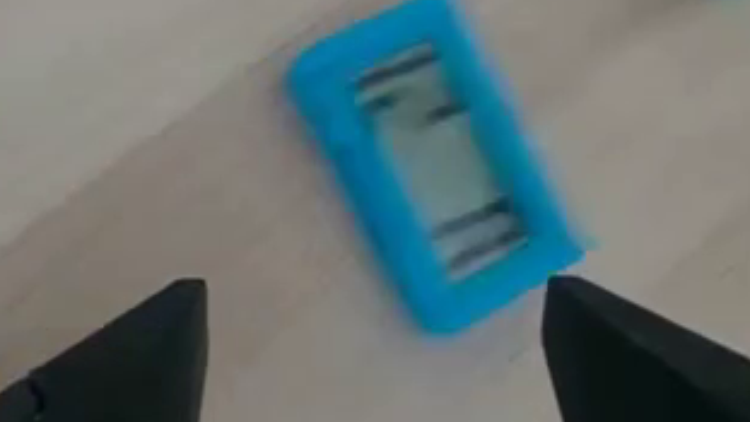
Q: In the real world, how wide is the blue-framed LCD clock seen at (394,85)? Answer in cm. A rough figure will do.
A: 4cm
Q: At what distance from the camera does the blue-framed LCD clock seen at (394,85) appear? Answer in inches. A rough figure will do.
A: 6in
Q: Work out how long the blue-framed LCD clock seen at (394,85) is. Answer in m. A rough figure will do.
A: 0.06m
